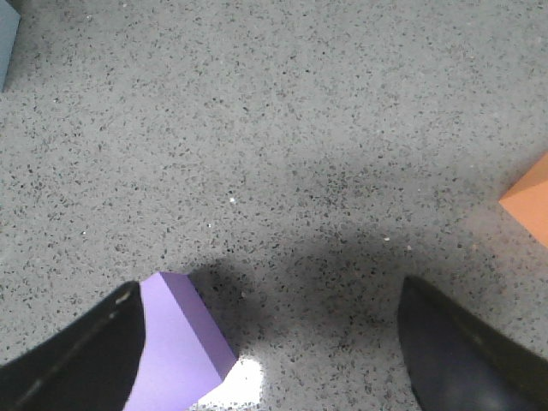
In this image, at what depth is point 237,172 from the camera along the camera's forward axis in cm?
27.2

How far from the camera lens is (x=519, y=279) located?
0.835ft

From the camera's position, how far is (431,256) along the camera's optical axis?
0.26 meters

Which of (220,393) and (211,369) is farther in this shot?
(220,393)

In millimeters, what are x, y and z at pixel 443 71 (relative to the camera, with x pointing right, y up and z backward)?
(116, 83, -285)

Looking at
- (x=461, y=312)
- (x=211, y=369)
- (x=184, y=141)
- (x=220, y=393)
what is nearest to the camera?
(x=461, y=312)

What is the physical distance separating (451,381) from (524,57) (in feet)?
0.89

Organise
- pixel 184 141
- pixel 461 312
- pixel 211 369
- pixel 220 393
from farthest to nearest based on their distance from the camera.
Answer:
pixel 184 141
pixel 220 393
pixel 211 369
pixel 461 312

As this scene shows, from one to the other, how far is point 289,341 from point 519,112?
208 millimetres

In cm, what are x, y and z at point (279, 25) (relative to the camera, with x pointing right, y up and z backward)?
(0.6, 11.9, -29.5)

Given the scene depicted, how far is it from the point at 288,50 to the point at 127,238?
0.539ft

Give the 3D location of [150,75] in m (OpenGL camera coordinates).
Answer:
(-0.083, 0.082, -0.289)

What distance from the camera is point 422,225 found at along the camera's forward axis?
0.861ft

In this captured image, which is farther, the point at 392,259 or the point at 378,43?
the point at 378,43

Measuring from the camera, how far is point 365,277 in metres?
0.26

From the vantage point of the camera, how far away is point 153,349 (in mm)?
192

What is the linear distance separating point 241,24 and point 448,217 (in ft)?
0.62

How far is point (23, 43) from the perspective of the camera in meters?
0.30

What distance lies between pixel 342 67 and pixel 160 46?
12.6 centimetres

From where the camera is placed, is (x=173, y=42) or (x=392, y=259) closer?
(x=392, y=259)

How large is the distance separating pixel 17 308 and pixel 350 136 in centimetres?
23.2

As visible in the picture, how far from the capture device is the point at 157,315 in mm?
196

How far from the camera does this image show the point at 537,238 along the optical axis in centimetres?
25.9
